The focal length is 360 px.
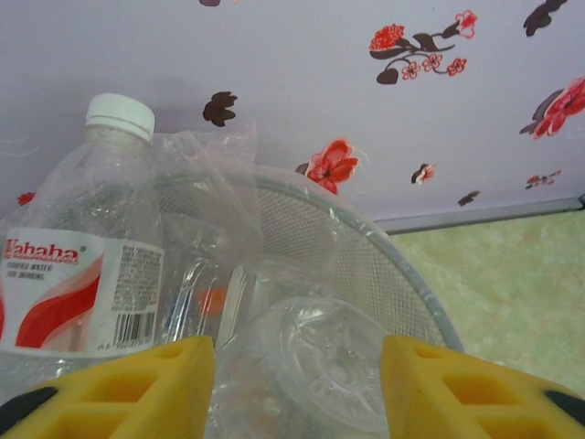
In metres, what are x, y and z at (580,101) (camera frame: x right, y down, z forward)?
(0.384, -0.157, 0.473)

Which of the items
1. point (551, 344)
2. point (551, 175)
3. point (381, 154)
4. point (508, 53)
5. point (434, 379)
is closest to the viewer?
point (434, 379)

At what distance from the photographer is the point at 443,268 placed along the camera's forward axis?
0.555m

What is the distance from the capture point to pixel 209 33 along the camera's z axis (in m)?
0.291

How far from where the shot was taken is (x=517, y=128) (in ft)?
1.611

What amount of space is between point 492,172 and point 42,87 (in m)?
0.593

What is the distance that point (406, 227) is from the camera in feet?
1.953

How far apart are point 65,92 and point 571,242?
0.775 metres

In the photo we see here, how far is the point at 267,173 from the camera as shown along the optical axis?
23.4 centimetres

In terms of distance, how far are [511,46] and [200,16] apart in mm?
318

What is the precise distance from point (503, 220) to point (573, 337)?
208 millimetres

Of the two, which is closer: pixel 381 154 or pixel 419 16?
pixel 419 16

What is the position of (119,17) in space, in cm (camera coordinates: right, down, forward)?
(-13.0, -15.1, 26.6)

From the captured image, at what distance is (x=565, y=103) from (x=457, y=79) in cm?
19.5

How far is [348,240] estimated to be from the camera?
0.232m

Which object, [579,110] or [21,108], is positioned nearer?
[21,108]

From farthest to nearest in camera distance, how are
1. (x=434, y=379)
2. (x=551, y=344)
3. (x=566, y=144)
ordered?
(x=566, y=144) → (x=551, y=344) → (x=434, y=379)

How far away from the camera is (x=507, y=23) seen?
13.80 inches

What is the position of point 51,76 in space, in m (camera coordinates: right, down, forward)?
(-0.196, -0.116, 0.289)

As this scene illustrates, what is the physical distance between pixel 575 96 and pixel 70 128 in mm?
595

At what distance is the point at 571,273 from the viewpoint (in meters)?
0.590

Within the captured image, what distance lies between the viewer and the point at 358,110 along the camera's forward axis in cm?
39.7

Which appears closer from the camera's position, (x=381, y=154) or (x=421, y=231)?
(x=381, y=154)
